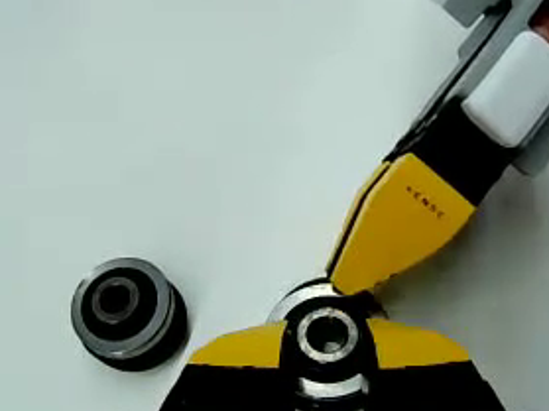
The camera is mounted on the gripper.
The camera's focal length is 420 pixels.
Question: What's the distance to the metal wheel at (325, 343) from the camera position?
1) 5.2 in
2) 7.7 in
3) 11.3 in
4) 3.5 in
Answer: 1)

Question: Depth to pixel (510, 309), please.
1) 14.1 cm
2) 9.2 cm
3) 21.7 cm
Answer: 1)

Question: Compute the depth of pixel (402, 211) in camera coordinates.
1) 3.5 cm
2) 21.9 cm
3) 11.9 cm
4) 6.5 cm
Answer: 3)

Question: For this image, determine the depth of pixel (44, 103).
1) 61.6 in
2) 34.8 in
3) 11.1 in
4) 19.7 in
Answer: 3)

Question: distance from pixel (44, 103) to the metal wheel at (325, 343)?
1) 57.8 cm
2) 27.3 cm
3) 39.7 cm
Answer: 2)

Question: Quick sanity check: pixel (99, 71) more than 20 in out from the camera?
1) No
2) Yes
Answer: 1)

